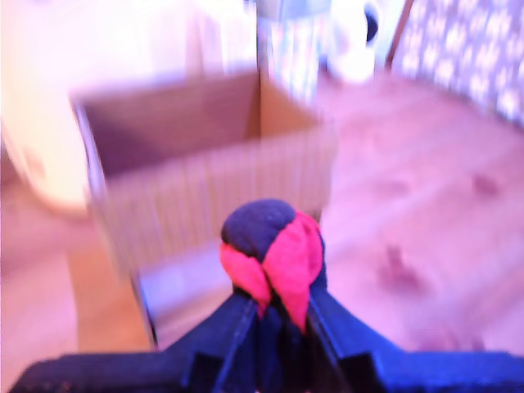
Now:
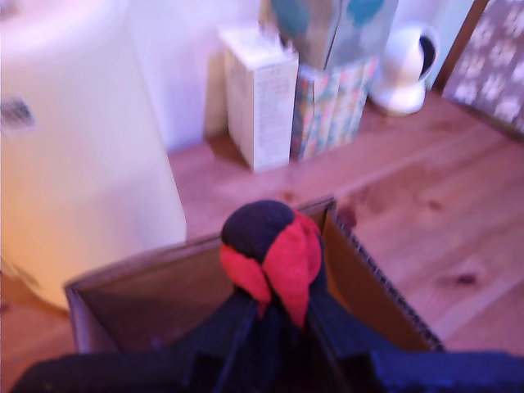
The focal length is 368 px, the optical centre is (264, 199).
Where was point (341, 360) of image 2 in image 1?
on the gripper
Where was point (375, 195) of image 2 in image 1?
hidden
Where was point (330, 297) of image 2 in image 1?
on the gripper
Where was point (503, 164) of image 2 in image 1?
[440, 111]
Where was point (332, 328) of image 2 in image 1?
on the gripper
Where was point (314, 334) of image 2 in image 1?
on the gripper
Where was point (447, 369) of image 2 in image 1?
on the gripper
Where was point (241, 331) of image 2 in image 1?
on the gripper
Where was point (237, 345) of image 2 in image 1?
on the gripper
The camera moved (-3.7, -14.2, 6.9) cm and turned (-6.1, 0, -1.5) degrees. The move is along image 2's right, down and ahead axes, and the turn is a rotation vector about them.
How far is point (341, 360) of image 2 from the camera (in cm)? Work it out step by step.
Same point in image 1: it moves with the camera, so can't triangulate
Depth ~ 7.1 cm
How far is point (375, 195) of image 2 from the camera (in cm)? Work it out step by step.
Same point in image 1: hidden, so can't triangulate
Depth ~ 44.5 cm
